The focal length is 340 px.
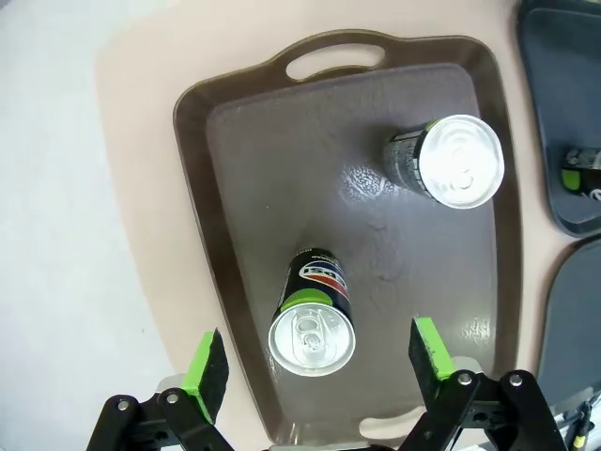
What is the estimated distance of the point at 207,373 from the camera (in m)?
0.12

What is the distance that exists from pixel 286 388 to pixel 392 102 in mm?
306

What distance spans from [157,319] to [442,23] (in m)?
0.41

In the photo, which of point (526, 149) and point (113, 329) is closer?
point (526, 149)

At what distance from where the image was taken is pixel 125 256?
32.1cm

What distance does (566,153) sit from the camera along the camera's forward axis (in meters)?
0.27

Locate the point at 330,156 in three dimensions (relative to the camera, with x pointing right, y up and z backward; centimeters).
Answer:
(2.6, 6.3, -28.7)

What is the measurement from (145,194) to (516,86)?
1.235 feet

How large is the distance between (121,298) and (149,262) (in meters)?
0.06

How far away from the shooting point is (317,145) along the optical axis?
0.28m

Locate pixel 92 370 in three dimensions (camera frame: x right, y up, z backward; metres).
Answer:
(-0.274, -0.185, -0.364)

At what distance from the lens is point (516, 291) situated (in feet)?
0.95

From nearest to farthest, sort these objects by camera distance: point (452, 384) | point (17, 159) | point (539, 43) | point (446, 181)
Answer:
point (452, 384) < point (446, 181) < point (539, 43) < point (17, 159)

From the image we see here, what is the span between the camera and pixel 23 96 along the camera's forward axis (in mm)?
283

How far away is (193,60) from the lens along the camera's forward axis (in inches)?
10.75

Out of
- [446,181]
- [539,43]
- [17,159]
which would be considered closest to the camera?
[446,181]

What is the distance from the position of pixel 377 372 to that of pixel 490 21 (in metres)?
0.38

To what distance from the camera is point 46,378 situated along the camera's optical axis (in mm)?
383

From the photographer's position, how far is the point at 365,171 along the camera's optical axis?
0.29 m

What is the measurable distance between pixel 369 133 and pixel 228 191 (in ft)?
0.44

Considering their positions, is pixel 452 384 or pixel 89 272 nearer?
pixel 452 384

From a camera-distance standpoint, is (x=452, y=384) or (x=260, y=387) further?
(x=260, y=387)

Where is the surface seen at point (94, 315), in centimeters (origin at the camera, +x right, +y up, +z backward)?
(-24.1, -9.9, -34.1)
